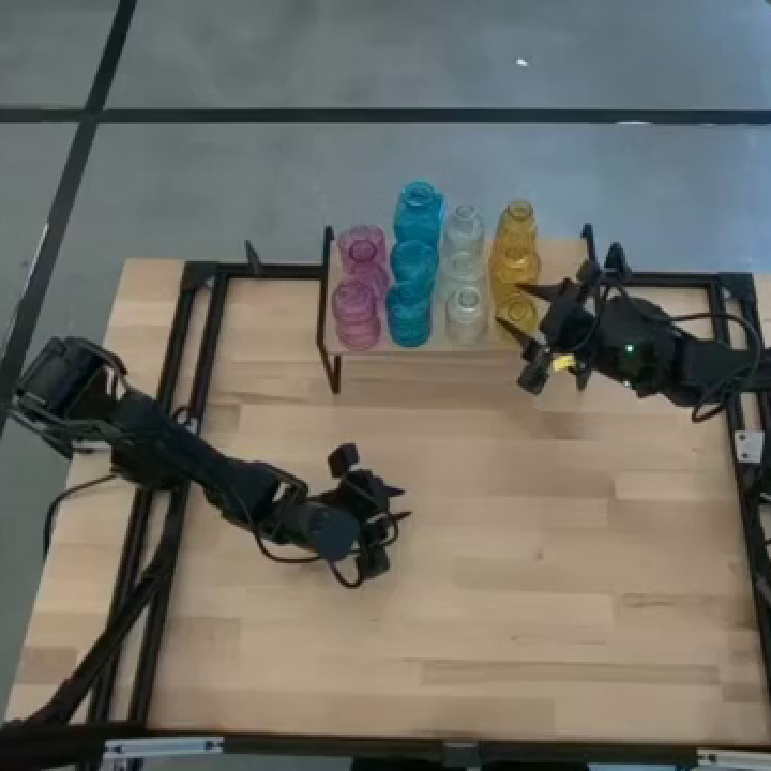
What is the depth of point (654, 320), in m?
0.742
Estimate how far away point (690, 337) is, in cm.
80.9
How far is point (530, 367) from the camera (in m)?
0.849
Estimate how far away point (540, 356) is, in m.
0.875
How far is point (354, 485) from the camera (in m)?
0.879
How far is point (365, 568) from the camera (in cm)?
89.9
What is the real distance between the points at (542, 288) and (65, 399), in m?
0.563
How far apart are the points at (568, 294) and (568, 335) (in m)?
0.078
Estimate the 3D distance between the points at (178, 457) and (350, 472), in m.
0.217
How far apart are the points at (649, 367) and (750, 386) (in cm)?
11.4
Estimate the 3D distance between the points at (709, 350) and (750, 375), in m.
0.057
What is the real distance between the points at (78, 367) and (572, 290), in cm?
56.7
